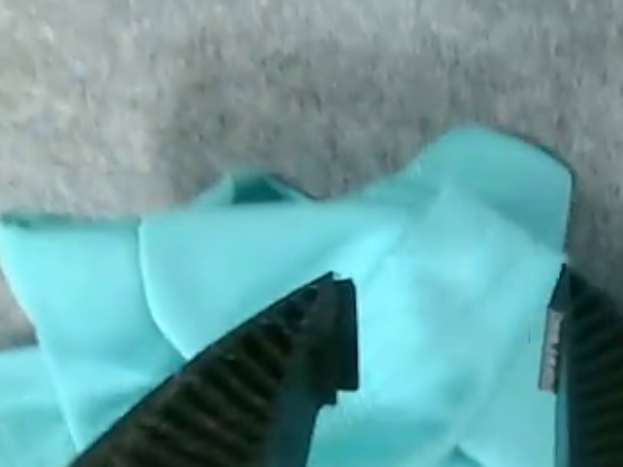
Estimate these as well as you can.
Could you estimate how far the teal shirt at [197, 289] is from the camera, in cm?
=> 16.3
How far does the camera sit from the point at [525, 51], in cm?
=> 16.0
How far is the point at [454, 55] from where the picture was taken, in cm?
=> 16.4
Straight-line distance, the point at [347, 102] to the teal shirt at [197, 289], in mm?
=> 50
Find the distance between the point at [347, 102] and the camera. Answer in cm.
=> 17.4
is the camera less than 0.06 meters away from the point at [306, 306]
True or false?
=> false
